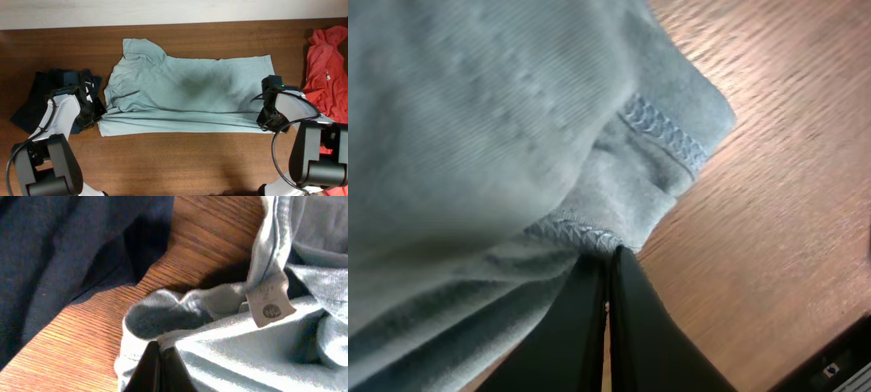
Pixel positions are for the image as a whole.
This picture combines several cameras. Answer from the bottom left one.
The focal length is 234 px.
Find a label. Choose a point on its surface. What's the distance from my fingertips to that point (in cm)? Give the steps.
Where the fingertips would meet: pixel (160, 352), depth: about 9.5 cm
Label: pixel (270, 302), depth: about 11.5 cm
Forward = object depth - fingertip depth = 11.5 - 9.5 = 2.0 cm
Right of the fingertips: about 5.4 cm
Down from the fingertips: about -1.8 cm
Straight-line distance = sqrt(forward^2 + right^2 + down^2) = sqrt(2.0^2 + 5.4^2 + (-1.8)^2) = 6.0 cm
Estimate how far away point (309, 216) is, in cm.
11.3
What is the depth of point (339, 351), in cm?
12.1
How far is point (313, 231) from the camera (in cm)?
11.5
